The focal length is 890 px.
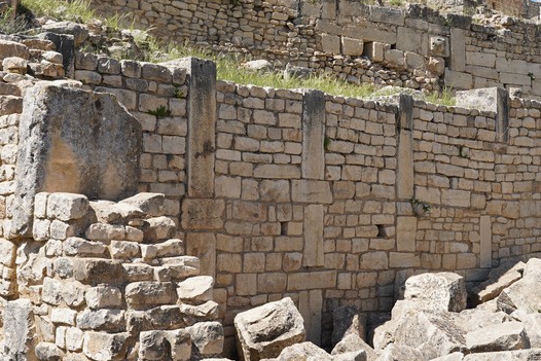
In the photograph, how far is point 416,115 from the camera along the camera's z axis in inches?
431

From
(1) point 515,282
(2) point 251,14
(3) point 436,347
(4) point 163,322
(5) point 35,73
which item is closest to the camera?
(4) point 163,322

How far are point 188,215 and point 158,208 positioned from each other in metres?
2.02

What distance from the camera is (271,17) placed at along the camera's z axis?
14812 mm

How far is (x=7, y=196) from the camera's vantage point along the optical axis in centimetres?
645

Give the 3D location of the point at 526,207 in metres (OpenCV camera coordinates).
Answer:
(3.64, 0.38, 12.60)

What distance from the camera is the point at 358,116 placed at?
1019 cm

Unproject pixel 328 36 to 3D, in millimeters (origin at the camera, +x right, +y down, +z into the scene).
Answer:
(1017, -2520, 15385)

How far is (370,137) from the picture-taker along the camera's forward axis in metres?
10.4

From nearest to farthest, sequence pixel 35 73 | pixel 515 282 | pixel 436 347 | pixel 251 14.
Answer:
pixel 35 73, pixel 436 347, pixel 515 282, pixel 251 14

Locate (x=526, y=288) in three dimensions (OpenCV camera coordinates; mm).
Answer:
(3152, 1324, 10975)

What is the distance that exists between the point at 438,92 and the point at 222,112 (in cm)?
853

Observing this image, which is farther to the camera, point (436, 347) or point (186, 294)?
point (436, 347)

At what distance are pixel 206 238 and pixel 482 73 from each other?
10.6 m

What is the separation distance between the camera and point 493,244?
39.7 feet

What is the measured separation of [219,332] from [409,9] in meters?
11.5

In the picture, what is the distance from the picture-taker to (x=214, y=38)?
14284 millimetres

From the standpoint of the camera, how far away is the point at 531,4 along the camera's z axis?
24.8 m

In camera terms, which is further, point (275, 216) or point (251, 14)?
point (251, 14)

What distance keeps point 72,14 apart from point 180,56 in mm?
1421

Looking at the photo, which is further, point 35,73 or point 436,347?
point 436,347

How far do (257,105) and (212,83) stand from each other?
0.65m

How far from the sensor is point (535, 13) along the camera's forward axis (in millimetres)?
24710
